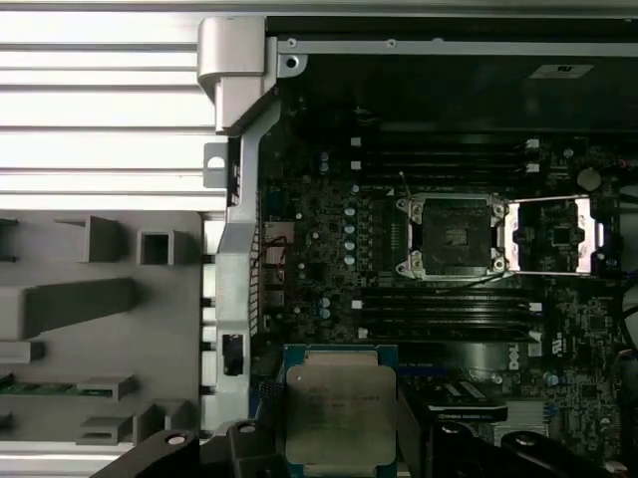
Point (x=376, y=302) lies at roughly 33.5 centimeters from the camera.
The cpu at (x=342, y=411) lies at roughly 15.1 centimeters from the camera.
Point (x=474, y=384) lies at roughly 30.5 centimeters from the camera.
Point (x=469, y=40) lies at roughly 19.5 centimeters from the camera.
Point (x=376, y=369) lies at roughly 15.2 centimeters from the camera.
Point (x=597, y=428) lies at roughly 33.3 centimeters from the camera.
